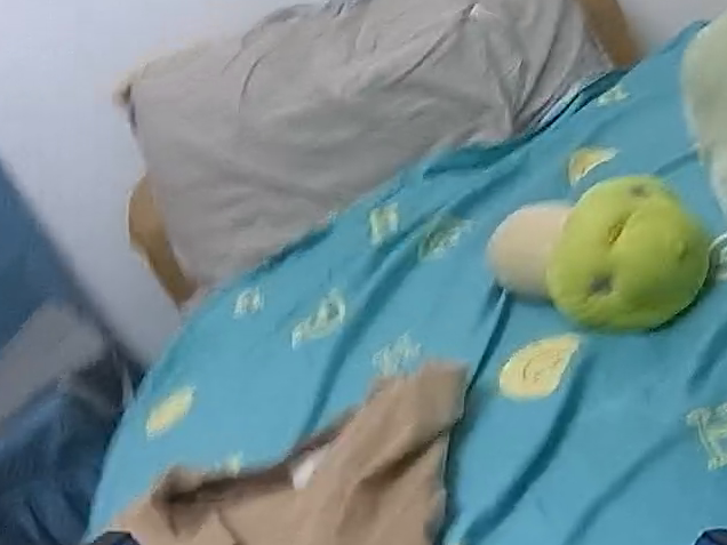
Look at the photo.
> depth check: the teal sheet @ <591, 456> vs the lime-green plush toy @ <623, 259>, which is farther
the lime-green plush toy
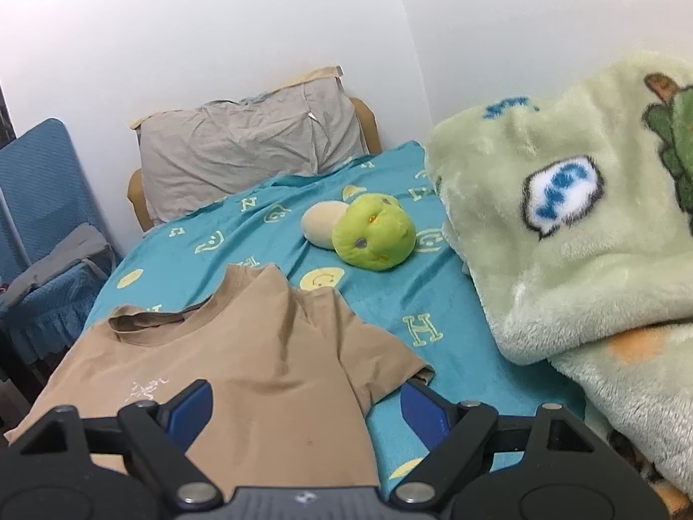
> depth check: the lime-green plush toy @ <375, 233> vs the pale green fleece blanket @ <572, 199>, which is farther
the lime-green plush toy
